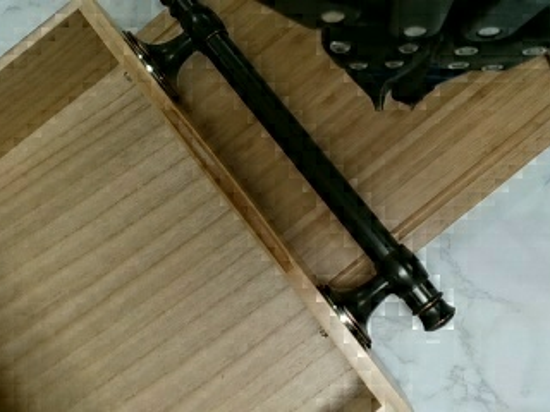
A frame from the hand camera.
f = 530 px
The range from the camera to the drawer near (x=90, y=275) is 17.6 inches.
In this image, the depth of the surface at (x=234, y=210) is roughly 13.7 inches.
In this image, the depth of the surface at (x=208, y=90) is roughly 17.9 inches.
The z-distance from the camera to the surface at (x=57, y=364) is 17.4 inches.
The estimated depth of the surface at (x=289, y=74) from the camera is 17.6 inches.
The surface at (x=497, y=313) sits 16.2 inches from the camera.
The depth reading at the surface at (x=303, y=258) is 16.7 inches.
